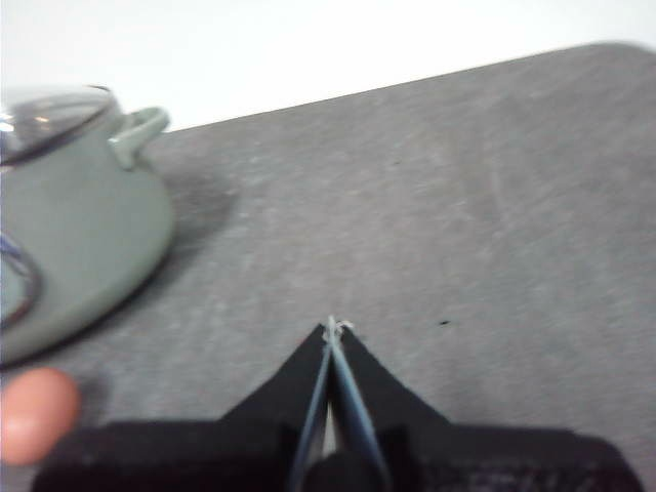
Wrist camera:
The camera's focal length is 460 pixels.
(1) Which is at less depth: the point at (x=582, y=170) or the point at (x=544, y=377)?
Solution: The point at (x=544, y=377)
(2) Guess how far the egg located at (x=36, y=413) is from the lens.
Solution: 10.0 in
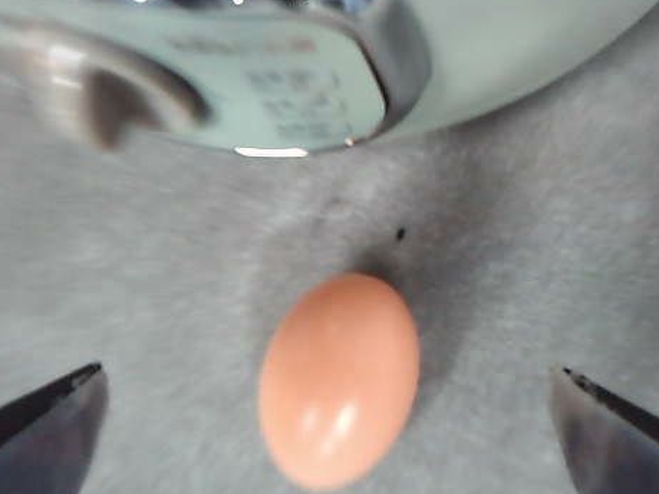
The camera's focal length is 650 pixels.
(3) Which is at less depth: the egg located at (x=338, y=376) or the point at (x=293, y=28)?
Solution: The point at (x=293, y=28)
(4) Guess how far the point at (x=618, y=188) is from the lens.
Solution: 7.7 in
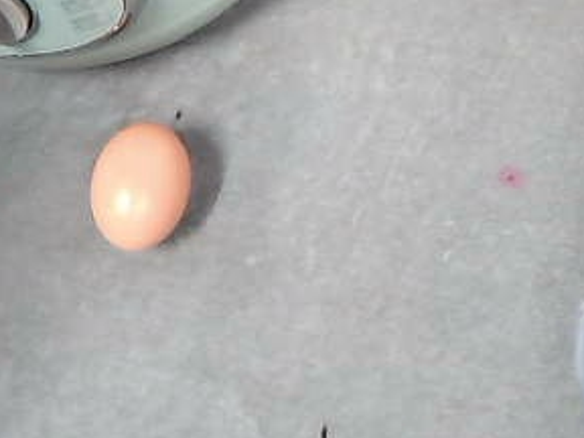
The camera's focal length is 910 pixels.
(5) Guess how far the egg located at (x=140, y=187) is from the lens.
Solution: 15.1 in
